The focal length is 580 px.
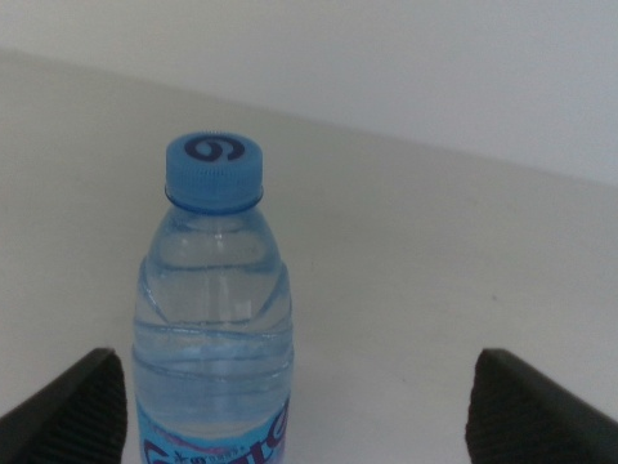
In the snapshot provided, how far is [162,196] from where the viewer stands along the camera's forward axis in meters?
0.460

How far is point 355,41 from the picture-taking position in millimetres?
566

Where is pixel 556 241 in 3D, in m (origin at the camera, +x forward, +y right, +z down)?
(0.461, 0.189, 0.007)

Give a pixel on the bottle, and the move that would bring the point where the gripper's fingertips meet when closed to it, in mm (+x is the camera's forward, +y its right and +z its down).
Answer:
[216, 321], offset (73, -29, -2)

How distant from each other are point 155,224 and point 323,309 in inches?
5.78

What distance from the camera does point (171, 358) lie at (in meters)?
0.197

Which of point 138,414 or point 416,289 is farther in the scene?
point 416,289

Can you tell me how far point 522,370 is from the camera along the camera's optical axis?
0.349 feet

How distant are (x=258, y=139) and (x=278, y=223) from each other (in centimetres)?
14.6

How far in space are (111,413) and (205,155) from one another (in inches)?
4.11

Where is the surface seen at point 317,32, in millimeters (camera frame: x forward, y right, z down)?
(574, 8, -195)

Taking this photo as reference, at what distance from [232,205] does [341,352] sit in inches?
7.39

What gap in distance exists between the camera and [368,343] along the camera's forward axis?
35.0cm

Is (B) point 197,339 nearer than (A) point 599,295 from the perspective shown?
Yes

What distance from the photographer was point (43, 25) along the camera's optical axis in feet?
2.244

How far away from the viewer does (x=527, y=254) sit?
0.443 meters

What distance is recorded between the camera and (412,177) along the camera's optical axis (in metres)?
0.526

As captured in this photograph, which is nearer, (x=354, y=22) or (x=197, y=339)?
(x=197, y=339)
